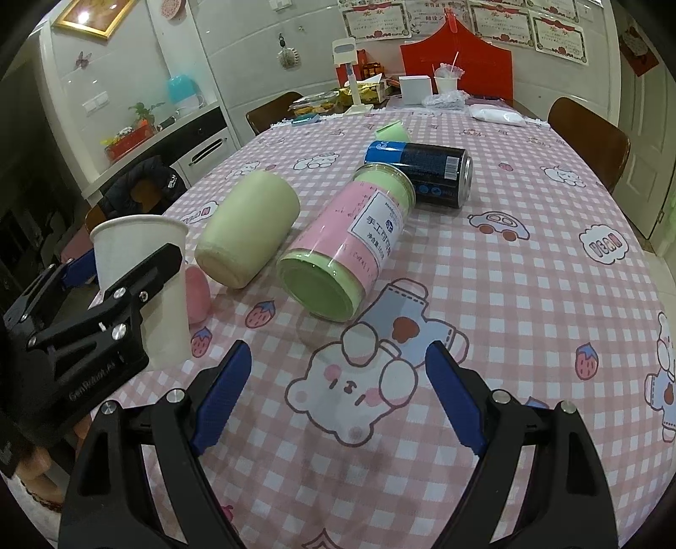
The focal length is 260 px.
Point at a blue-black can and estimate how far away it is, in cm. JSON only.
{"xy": [423, 173], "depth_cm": 23.6}
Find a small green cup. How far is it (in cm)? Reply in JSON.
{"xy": [393, 131], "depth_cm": 32.9}
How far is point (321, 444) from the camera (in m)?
0.140
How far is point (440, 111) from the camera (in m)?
0.534
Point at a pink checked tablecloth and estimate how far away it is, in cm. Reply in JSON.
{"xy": [528, 296], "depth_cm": 17.2}
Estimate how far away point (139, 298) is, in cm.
9.6
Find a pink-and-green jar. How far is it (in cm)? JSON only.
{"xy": [347, 245], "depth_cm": 16.5}
